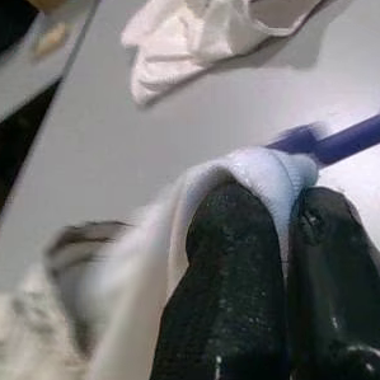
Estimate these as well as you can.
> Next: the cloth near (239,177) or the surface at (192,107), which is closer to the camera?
the cloth near (239,177)
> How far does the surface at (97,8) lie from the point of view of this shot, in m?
around 0.953 metres
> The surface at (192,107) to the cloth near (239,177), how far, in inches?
around 17.6 inches
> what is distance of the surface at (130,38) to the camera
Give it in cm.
around 67.2 centimetres
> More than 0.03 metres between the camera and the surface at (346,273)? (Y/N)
Y
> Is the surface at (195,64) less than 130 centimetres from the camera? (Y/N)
Y
